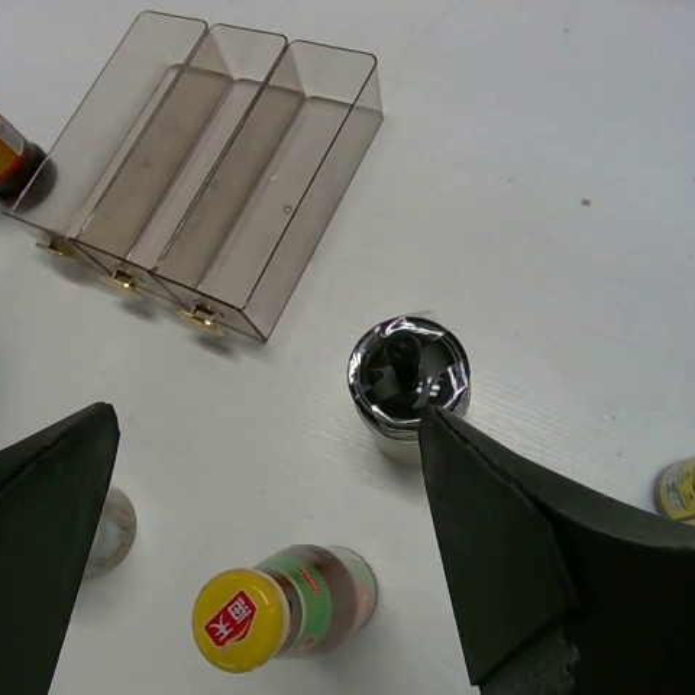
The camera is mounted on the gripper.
In the left-right direction, the yellow-capped bottle @ (309, 597) is displaced from the claw by 1.3 cm to the right.
Only counting the approach direction, the grey-lidded jar @ (409, 365) is forward of the fingertip plane by 8.2 cm.
Compared with the fingertips, the grey-lidded jar @ (409, 365) sits off to the side by 6.0 cm to the right.
